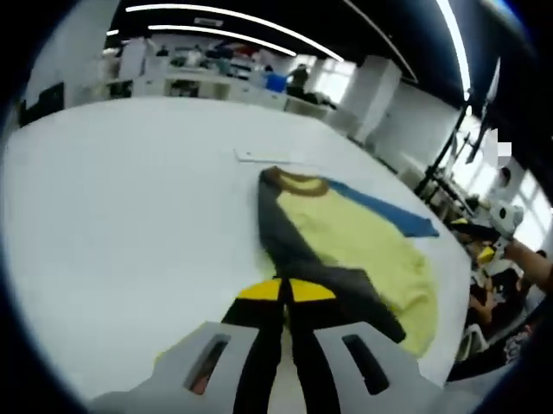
What distance is the dark grey sleeve at (294, 237) from the camera at?
Answer: 22.0 cm.
Of the thin white strip at (268, 157) and point (176, 178), which lies nearer to the camera?
Answer: Point (176, 178).
how far is the yellow garment at (363, 246) from the dark grey sleeve at (294, 237) in real life
Answer: 12.7 cm.
What is the distance between the camera and the white table at (130, 216)?
Answer: 16.9 cm.
From the camera's viewpoint, is the yellow garment at (363, 246) closer in than point (248, 93)? Return a boolean.
Answer: True
Less than 80 cm from the camera: is that where point (317, 183) is? Return a boolean.
Answer: True
From the white table at (130, 216), how far is the thin white strip at (268, 157)?
Answer: 31.2 cm.
Depth estimate for point (162, 186), please.
Answer: 22.9 cm.
